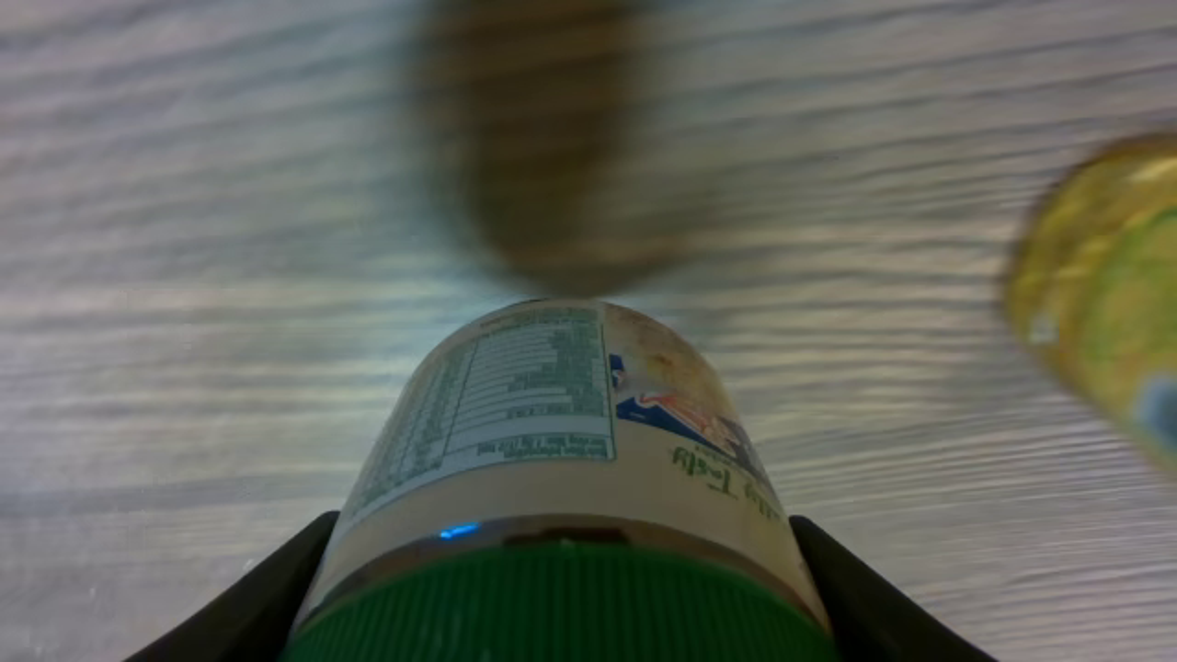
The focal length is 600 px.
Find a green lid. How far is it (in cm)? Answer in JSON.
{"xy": [561, 600], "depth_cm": 5.7}
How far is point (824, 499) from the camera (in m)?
0.205
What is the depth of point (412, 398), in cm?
9.8
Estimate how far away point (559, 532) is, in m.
0.063
